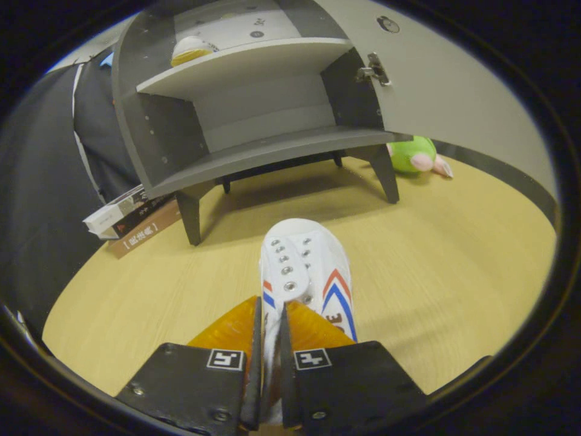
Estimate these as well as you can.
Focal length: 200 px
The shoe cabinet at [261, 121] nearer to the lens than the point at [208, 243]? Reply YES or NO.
NO
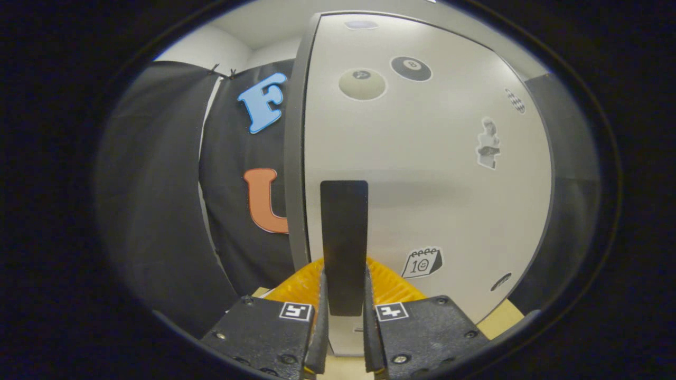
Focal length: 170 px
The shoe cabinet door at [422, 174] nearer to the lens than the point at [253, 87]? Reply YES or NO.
YES
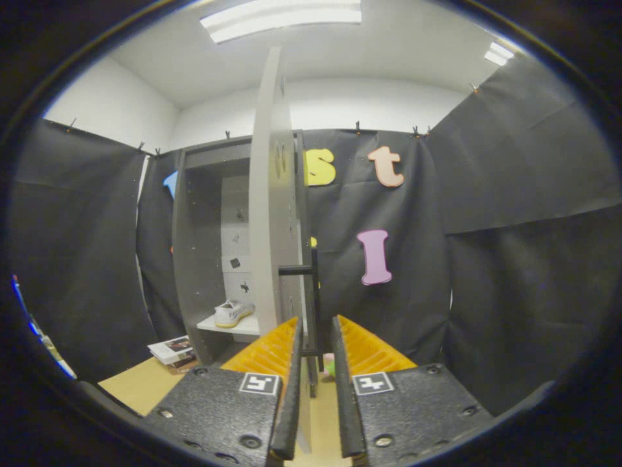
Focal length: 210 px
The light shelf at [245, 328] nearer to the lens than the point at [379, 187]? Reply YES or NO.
YES
